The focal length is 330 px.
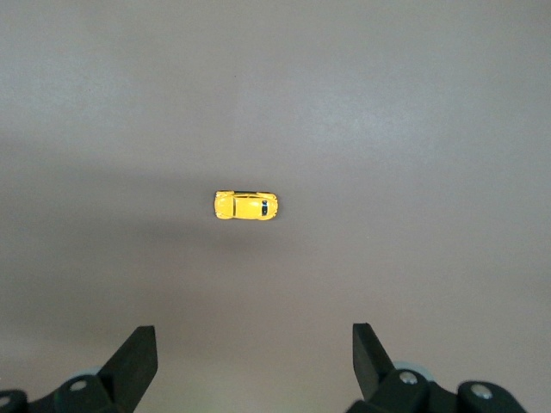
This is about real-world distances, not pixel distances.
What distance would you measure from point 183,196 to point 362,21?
1.341ft

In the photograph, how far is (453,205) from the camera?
21.95 inches

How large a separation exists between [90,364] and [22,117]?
48.0 cm

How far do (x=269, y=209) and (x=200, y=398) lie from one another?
41.5 centimetres

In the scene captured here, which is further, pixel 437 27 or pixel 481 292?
pixel 481 292

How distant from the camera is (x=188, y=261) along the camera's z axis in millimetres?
603

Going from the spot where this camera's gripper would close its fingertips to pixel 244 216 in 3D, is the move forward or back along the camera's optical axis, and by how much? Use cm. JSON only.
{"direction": "forward", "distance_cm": 37.4}

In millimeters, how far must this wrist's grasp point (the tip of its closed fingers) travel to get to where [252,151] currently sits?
429

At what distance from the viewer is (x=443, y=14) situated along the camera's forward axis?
1.668ft

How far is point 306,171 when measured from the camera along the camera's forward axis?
22.17 inches

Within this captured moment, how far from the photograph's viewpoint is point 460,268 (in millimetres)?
575

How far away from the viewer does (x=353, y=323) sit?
0.604 metres

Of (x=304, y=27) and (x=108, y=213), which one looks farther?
(x=108, y=213)

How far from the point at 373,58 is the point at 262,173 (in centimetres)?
25.6

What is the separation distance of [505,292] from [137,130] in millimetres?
698

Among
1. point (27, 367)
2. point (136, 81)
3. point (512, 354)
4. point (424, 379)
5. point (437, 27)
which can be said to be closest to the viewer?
point (424, 379)

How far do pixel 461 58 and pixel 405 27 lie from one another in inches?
3.92

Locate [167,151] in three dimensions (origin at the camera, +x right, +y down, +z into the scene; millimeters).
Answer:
(-189, -96, 571)

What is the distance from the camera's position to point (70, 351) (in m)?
0.650

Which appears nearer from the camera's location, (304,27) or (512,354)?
(304,27)

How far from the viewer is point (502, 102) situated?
1.723 feet

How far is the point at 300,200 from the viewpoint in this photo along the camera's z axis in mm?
573

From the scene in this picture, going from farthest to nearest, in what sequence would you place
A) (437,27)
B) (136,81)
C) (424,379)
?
(136,81) → (437,27) → (424,379)

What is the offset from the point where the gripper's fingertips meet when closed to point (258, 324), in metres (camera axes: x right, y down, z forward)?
(-0.024, 0.157, 0.452)

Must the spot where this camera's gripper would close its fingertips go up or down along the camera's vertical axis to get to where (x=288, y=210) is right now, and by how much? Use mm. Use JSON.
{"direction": "up", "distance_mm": 55}

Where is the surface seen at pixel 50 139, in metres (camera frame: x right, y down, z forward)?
(-0.399, -0.120, 0.579)

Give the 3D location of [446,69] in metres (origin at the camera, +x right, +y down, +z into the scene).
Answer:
(0.267, -0.219, 0.522)
